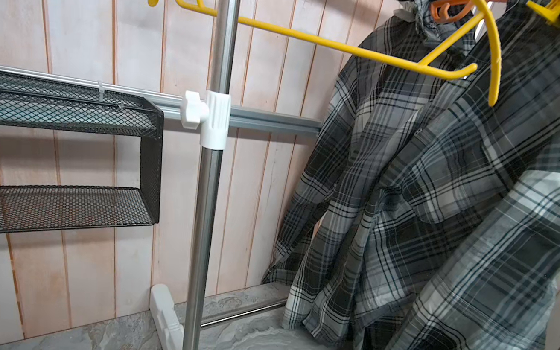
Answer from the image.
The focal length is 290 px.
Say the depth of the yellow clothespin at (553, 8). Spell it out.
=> Thirty centimetres
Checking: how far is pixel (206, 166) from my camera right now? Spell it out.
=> Twenty-nine centimetres
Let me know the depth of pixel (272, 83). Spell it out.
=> Fifty-four centimetres
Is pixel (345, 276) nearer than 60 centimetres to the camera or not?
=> Yes
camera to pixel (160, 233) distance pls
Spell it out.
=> Fifty-one centimetres
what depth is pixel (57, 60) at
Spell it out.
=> Thirty-seven centimetres
